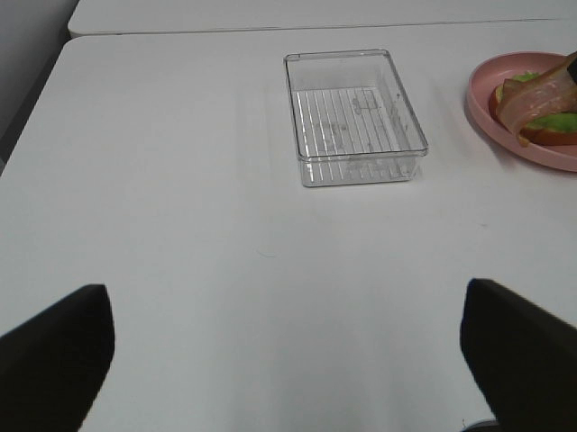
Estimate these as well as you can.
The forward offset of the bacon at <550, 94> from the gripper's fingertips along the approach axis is 35 cm.
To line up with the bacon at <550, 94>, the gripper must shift right.
